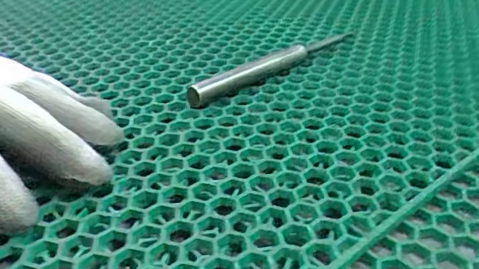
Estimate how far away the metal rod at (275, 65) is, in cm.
28.4
